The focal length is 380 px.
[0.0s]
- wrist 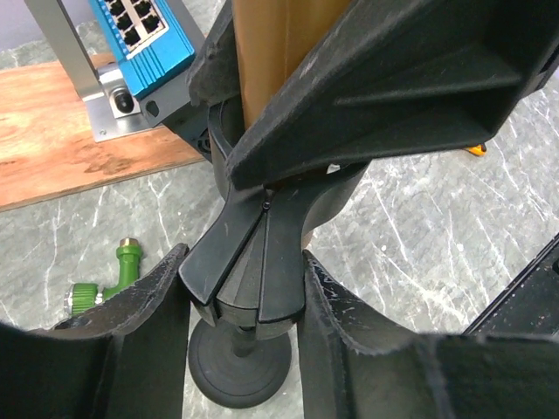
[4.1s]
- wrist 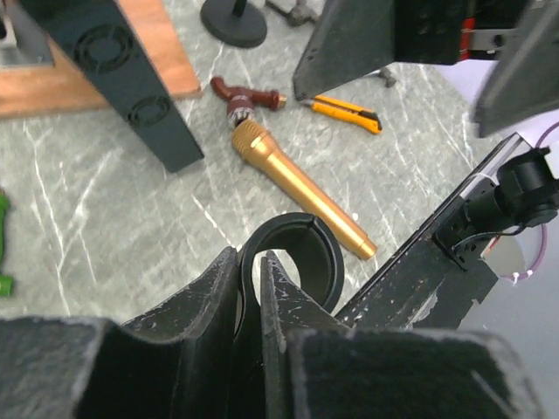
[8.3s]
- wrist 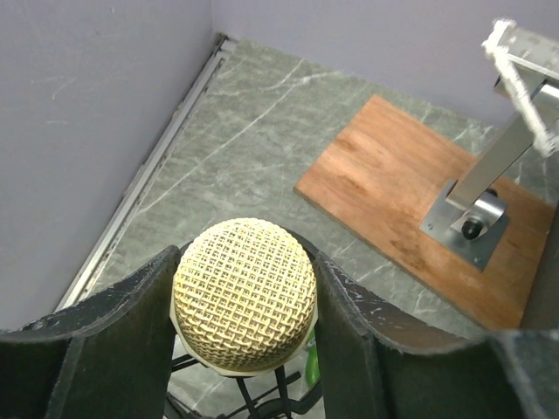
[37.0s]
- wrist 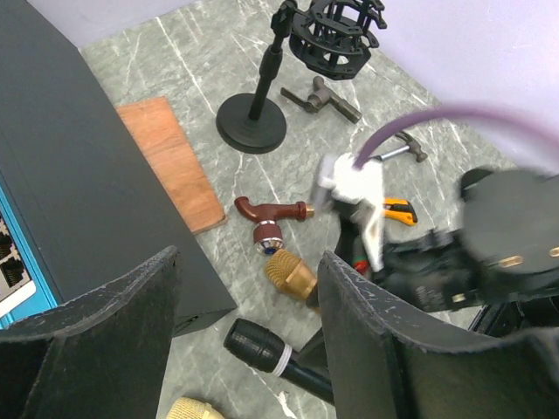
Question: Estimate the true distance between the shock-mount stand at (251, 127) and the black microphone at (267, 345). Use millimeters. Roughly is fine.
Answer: about 318 mm

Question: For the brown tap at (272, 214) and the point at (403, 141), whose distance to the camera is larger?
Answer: the point at (403, 141)

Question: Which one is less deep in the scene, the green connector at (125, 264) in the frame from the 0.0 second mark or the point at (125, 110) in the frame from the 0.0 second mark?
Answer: the green connector at (125, 264) in the frame from the 0.0 second mark

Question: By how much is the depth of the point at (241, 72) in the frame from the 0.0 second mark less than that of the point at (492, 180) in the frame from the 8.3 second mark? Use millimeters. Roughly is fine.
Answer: 319 mm

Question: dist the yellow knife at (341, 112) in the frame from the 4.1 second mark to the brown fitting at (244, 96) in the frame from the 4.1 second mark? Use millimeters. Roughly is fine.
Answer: about 161 mm

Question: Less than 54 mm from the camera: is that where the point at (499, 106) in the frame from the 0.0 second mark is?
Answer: no

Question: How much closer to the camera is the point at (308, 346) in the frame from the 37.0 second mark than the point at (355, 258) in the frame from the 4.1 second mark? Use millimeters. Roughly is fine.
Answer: 177 mm

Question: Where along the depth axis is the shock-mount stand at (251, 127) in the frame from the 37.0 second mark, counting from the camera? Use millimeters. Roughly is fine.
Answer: about 571 mm

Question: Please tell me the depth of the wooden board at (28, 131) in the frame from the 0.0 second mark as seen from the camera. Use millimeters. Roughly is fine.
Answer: about 476 mm

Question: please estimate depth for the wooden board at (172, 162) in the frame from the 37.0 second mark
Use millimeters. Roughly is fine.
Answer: about 512 mm

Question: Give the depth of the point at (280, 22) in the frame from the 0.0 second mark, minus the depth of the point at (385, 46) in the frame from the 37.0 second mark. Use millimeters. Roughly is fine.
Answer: -699 mm

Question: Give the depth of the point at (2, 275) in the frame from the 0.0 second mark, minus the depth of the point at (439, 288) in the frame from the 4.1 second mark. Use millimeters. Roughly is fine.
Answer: -114 mm

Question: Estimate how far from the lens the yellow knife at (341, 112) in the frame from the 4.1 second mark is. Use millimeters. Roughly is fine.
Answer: about 585 mm

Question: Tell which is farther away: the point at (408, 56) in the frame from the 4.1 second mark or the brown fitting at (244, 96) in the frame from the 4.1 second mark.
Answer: the brown fitting at (244, 96) in the frame from the 4.1 second mark

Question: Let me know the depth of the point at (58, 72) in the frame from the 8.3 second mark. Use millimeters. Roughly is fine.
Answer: about 342 mm

